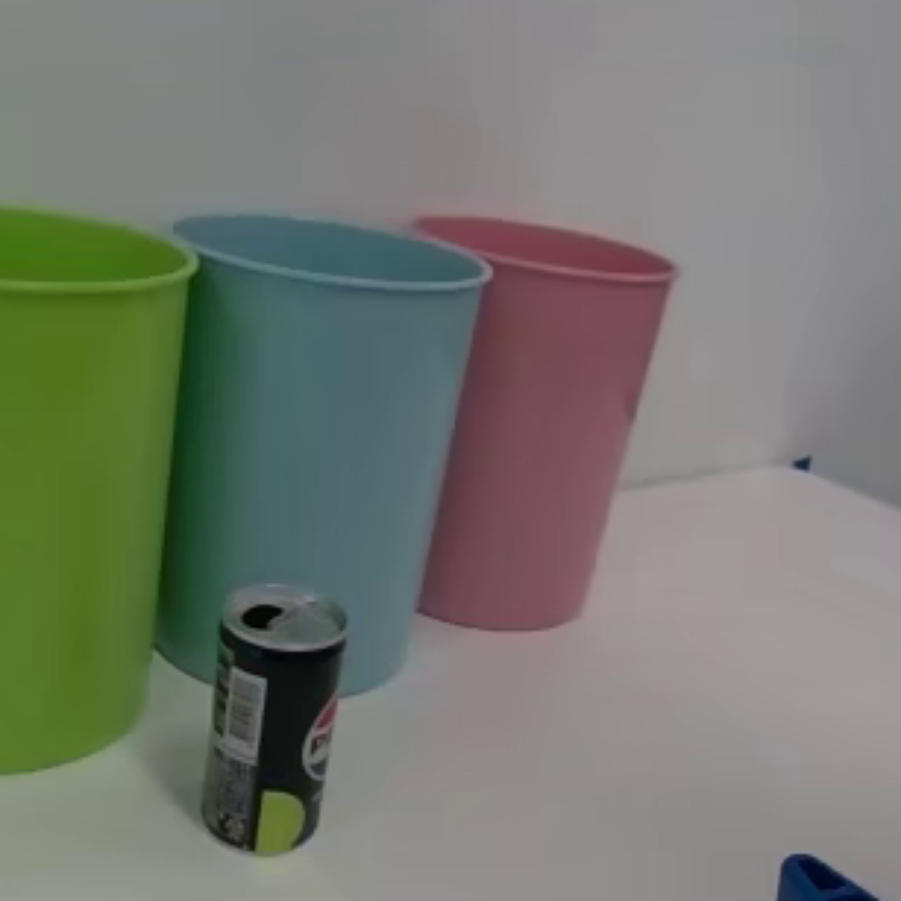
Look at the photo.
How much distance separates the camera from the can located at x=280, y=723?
Estimated at 18.1 inches.

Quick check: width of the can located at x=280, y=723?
Probably around 1.9 inches.

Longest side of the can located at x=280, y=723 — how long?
4.3 inches.

